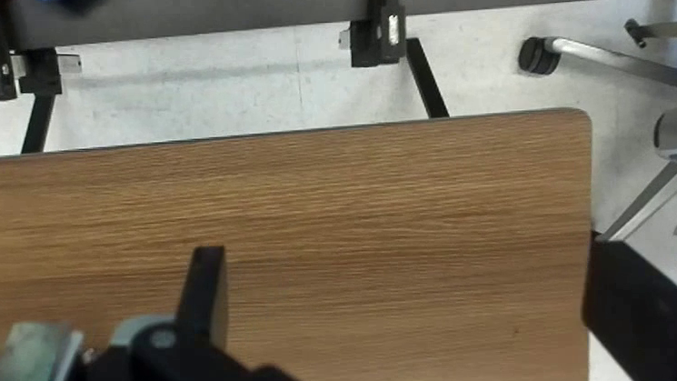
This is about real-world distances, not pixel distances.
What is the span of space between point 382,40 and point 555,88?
0.867 metres

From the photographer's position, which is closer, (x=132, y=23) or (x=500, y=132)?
(x=132, y=23)

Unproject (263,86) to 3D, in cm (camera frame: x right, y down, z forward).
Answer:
(-13.2, -18.2, 116.6)

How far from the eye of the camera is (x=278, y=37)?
1148mm

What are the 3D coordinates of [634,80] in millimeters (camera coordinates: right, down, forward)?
(526, -196, 1224)

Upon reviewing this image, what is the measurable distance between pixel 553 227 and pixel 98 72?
84.8 cm

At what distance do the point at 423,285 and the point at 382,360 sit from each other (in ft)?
0.255

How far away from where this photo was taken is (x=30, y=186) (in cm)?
53.1

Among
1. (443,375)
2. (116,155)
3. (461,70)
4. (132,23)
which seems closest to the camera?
(132,23)

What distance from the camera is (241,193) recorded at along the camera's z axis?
1.795 ft

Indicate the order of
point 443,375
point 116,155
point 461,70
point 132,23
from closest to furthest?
1. point 132,23
2. point 116,155
3. point 443,375
4. point 461,70

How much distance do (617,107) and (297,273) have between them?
0.882m

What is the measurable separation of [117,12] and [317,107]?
749 mm

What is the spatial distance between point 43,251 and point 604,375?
116.2cm

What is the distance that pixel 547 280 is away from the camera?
1.921ft

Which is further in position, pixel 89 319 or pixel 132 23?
pixel 89 319

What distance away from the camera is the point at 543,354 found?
0.599 meters

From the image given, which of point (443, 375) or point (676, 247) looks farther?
point (676, 247)

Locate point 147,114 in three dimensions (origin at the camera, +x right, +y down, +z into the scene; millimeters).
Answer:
(-336, -134, 1157)

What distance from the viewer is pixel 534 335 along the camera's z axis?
595 mm

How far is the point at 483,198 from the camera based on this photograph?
1.856ft

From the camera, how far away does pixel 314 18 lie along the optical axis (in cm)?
45.7

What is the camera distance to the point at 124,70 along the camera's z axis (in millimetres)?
1135
